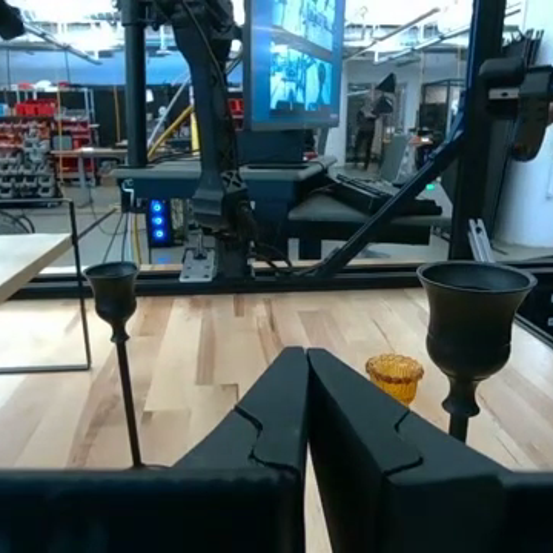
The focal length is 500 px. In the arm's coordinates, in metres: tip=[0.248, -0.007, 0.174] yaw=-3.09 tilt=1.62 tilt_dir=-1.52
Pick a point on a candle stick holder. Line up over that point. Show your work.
Candle stick holder: at (111, 277)
Spot straight below the gripper: below the picture
Error right in the picture ≈ -0.094 m
Error up in the picture ≈ 0.169 m
Picture right, in the arm's axes = (cos(yaw), sin(yaw)) = (cos(-3.09), sin(-3.09)) = (-0.999, -0.052)
Picture up, in the arm's axes = (-sin(yaw), cos(yaw)) = (0.052, -0.999)
Move = error right × picture right + error up × picture up = -0.094 × (-0.999, -0.052) + 0.169 × (0.052, -0.999) = (0.103, -0.164) m
Goal = tip + move = (0.248, -0.007) + (0.103, -0.164) = (0.351, -0.171) m
Distance to move = √(0.103² + (-0.164)²) = 0.194 m
Lined up to begin with (within 0.02 m)? 0.194 ≥ 0.02, so no
